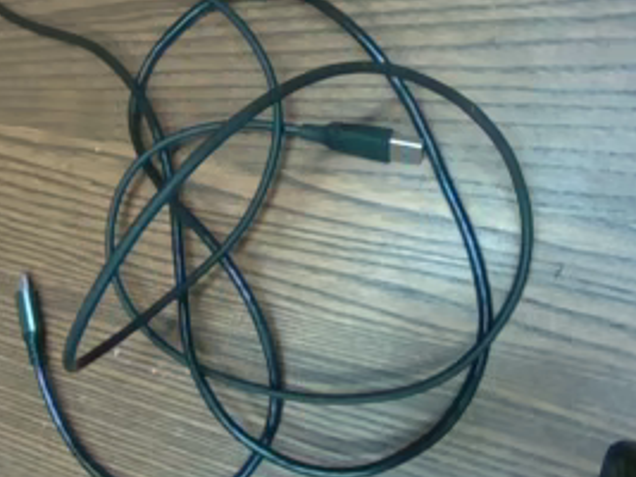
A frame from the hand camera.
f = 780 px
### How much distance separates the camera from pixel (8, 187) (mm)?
368

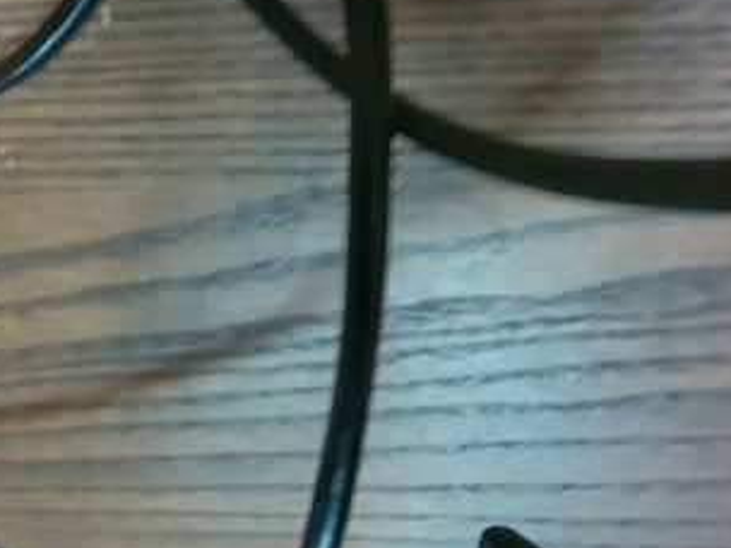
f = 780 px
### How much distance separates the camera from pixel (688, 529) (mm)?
161

